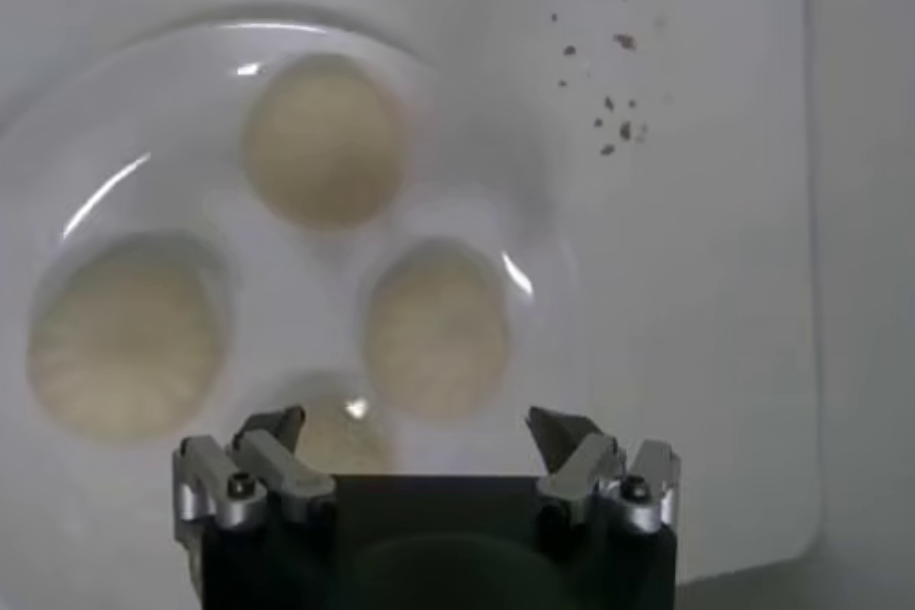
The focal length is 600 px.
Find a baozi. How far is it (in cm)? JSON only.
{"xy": [129, 340], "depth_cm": 28.4}
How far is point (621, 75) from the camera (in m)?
0.36
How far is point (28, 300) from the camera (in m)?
0.27
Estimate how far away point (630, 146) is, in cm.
35.9
